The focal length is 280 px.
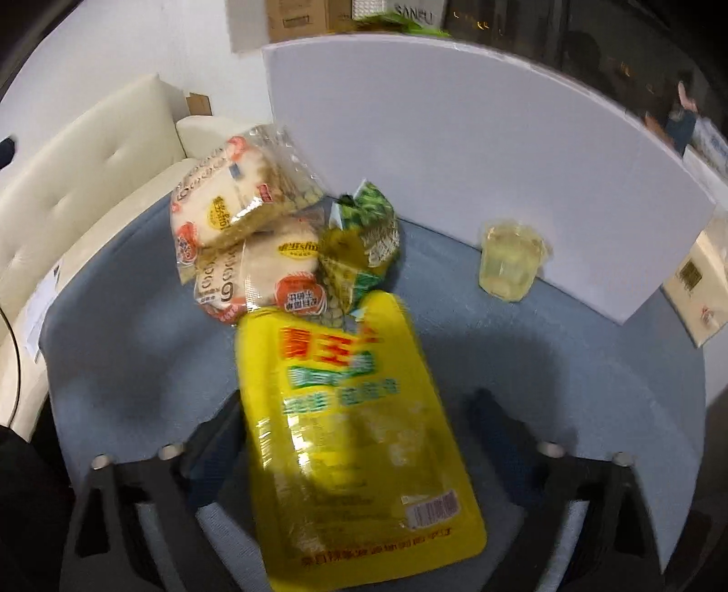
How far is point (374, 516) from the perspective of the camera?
71 mm

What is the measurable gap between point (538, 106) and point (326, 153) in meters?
0.130

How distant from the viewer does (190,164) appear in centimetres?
80.7

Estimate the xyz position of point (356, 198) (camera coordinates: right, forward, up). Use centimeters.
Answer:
(-0.1, 13.8, 6.1)

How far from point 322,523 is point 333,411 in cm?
3.8

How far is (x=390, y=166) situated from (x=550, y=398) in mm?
152

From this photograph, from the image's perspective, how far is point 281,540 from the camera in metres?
0.067

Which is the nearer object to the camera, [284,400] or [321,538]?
[321,538]

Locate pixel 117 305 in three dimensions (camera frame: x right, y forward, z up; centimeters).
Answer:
(-17.2, 14.5, 0.7)

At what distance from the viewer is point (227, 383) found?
11.8cm

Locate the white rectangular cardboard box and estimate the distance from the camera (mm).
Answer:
[455,137], 112 mm

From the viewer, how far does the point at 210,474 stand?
0.222 ft

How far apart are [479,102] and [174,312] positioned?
0.640ft

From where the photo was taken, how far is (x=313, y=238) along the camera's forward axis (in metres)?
0.146

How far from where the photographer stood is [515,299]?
0.134 metres

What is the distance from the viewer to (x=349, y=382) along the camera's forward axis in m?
0.093

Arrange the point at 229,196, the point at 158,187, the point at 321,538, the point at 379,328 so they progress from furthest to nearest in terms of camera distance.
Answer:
the point at 158,187 → the point at 229,196 → the point at 379,328 → the point at 321,538

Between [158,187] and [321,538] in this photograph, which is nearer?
[321,538]
